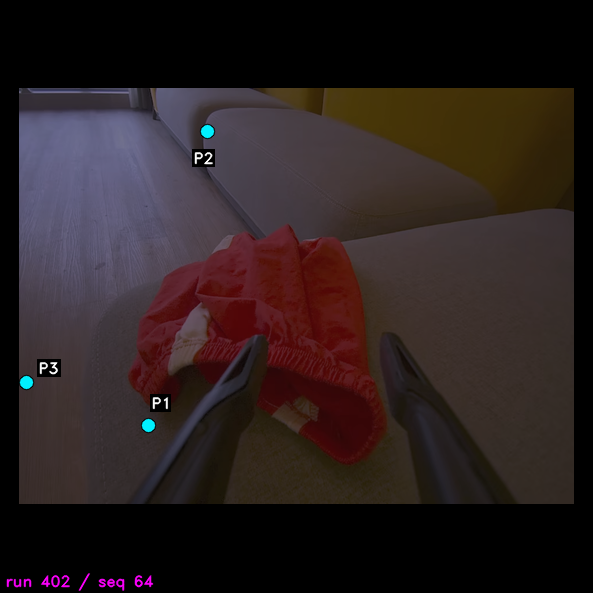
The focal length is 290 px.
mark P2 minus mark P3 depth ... 60.4 centimeters
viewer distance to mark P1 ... 20.1 centimeters
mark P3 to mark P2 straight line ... 107.2 centimeters
